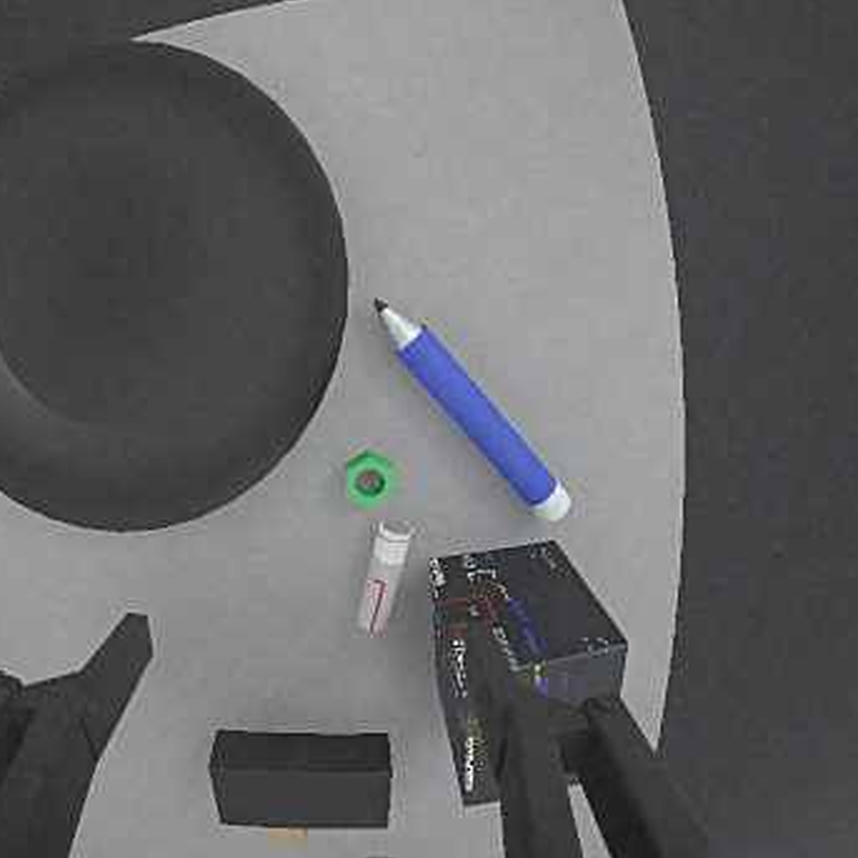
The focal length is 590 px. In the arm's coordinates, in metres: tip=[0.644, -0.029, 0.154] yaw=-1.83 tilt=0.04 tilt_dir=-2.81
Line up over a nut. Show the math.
Nut: pixel (378, 489)
Spot straight below the gripper: (321, 459)
Gap right in the picture ≈ 0.025 m
Gap up in the picture ≈ -0.011 m
Picture right, in the arm's axes = (cos(yaw), sin(yaw)) = (cos(-1.83), sin(-1.83)) = (-0.256, -0.967)
Picture up, in the arm's axes = (-sin(yaw), cos(yaw)) = (0.967, -0.256)
Move = gap right · picture right + gap up · picture up = 0.025 · (-0.256, -0.967) + (-0.011) · (0.967, -0.256) = (-0.017, -0.021) m
Goal = tip + move = (0.644, -0.029) + (-0.017, -0.021) = (0.627, -0.050) m
Distance to move = √((-0.017)² + (-0.021)²) = 0.027 m
Lined up already (within 0.02 m)? 0.027 ≥ 0.02, so no
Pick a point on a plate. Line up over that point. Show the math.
Plate: pixel (123, 286)
Spot straight below the gripper: (321, 459)
Gap right in the picture ≈ -0.079 m
Gap up in the picture ≈ 0.073 m
Picture right, in the arm's axes = (cos(yaw), sin(yaw)) = (cos(-1.83), sin(-1.83)) = (-0.256, -0.967)
Picture up, in the arm's axes = (-sin(yaw), cos(yaw)) = (0.967, -0.256)
Move = gap right · picture right + gap up · picture up = -0.079 · (-0.256, -0.967) + 0.073 · (0.967, -0.256) = (0.091, 0.058) m
Goal = tip + move = (0.644, -0.029) + (0.091, 0.058) = (0.735, 0.029) m
Distance to move = √(0.091² + 0.058²) = 0.108 m
Lined up already (within 0.02 m)? 0.108 ≥ 0.02, so no
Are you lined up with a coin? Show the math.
Coin: pixel (288, 836)
Spot straight below the gripper: (321, 459)
Gap right in the picture ≈ -0.025 m
Gap up in the picture ≈ -0.257 m
Picture right, in the arm's axes = (cos(yaw), sin(yaw)) = (cos(-1.83), sin(-1.83)) = (-0.256, -0.967)
Picture up, in the arm's axes = (-sin(yaw), cos(yaw)) = (0.967, -0.256)
Move = gap right · picture right + gap up · picture up = -0.025 · (-0.256, -0.967) + (-0.257) · (0.967, -0.256) = (-0.242, 0.090) m
Goal = tip + move = (0.644, -0.029) + (-0.242, 0.090) = (0.402, 0.061) m
Distance to move = √((-0.242)² + 0.090²) = 0.258 m
Lined up (within 0.02 m)? 0.258 ≥ 0.02, so no
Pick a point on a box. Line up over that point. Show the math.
Box: pixel (531, 631)
Spot straight below the gripper: (321, 459)
Gap right in the picture ≈ 0.077 m
Gap up in the picture ≈ -0.044 m
Picture right, in the arm's axes = (cos(yaw), sin(yaw)) = (cos(-1.83), sin(-1.83)) = (-0.256, -0.967)
Picture up, in the arm's axes = (-sin(yaw), cos(yaw)) = (0.967, -0.256)
Move = gap right · picture right + gap up · picture up = 0.077 · (-0.256, -0.967) + (-0.044) · (0.967, -0.256) = (-0.062, -0.063) m
Goal = tip + move = (0.644, -0.029) + (-0.062, -0.063) = (0.582, -0.092) m
Distance to move = √((-0.062)² + (-0.063)²) = 0.088 m
Lined up already (within 0.02 m)? 0.088 ≥ 0.02, so no
